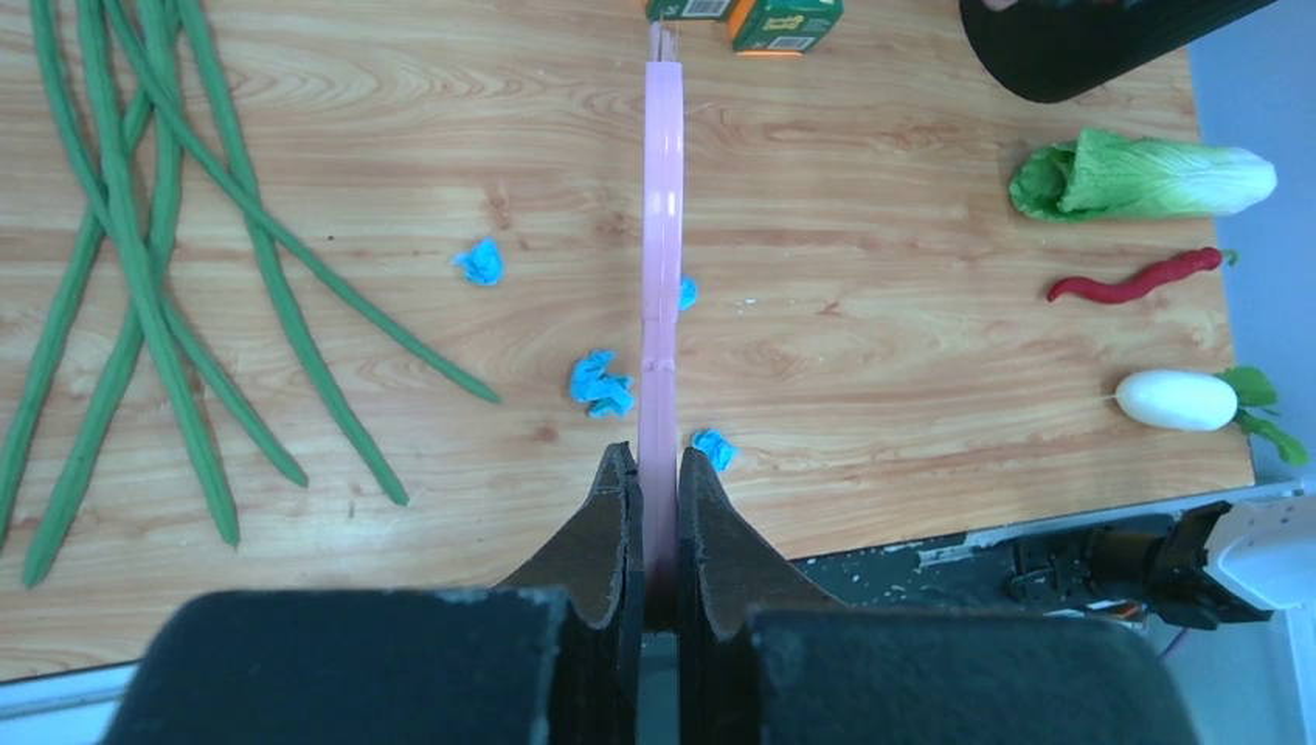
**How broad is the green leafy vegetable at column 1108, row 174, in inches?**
2.9

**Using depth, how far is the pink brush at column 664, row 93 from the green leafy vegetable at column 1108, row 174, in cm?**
59.7

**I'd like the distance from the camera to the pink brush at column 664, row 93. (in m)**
0.167

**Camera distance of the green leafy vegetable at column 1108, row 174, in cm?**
59.9

